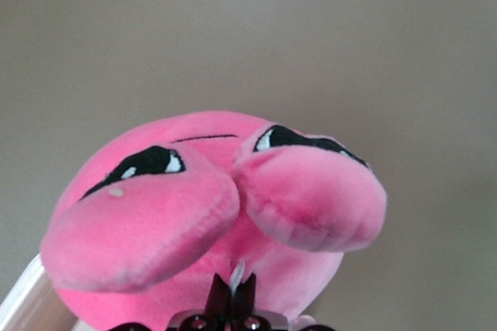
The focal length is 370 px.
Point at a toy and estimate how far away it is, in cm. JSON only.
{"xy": [232, 195], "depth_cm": 14.9}
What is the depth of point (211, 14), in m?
0.483
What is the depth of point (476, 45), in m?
0.568
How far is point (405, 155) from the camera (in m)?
0.516
